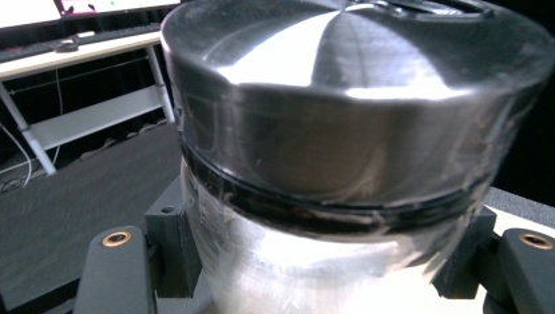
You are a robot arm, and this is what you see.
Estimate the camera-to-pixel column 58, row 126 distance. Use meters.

1.57

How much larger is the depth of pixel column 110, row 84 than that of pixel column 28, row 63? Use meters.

0.60

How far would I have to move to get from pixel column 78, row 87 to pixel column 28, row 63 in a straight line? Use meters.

0.48

